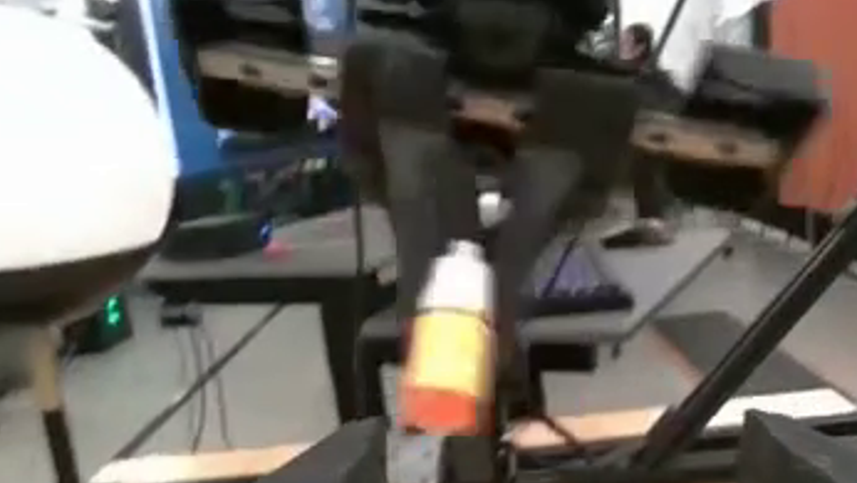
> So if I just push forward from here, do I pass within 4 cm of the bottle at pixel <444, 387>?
Yes
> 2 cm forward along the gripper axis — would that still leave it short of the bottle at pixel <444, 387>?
Yes
